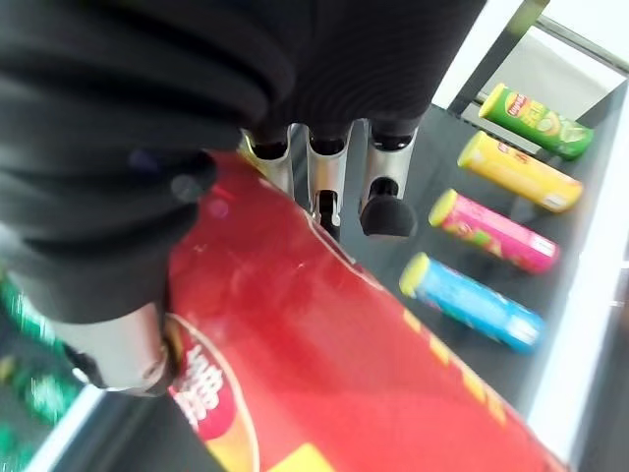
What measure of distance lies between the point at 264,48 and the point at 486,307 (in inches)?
16.78

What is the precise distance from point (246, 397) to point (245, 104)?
7.0 cm

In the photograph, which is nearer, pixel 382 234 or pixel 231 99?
pixel 231 99

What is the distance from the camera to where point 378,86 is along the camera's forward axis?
75mm

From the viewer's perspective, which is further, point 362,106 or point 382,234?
point 382,234

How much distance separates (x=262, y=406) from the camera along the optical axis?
0.265 ft

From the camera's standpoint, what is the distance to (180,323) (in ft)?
0.302

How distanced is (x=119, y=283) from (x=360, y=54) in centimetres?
6.7

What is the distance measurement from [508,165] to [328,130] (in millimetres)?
466

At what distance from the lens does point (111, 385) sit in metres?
0.081

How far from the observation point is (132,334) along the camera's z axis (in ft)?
0.241

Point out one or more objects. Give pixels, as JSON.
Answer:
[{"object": "red can", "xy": [373, 374]}]

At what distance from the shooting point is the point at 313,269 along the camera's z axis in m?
0.097

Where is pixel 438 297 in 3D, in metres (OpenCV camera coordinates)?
(0.181, 0.058, 0.398)

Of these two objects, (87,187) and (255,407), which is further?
(255,407)

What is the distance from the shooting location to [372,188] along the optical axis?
145 millimetres

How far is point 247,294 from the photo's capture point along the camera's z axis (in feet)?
0.303

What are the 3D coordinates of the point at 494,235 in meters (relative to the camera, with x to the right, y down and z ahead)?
(0.282, -0.024, 0.444)
